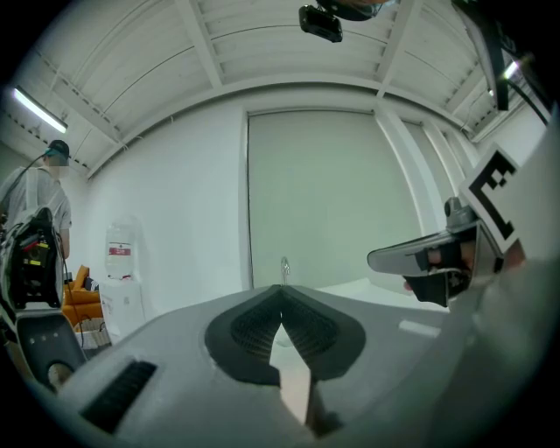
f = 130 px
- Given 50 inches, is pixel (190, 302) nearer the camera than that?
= Yes.
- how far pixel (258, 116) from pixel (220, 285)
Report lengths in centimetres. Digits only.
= 169.4
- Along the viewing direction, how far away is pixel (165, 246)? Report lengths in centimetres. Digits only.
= 80.3
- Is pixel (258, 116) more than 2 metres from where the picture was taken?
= No.
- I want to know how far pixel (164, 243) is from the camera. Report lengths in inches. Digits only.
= 31.9
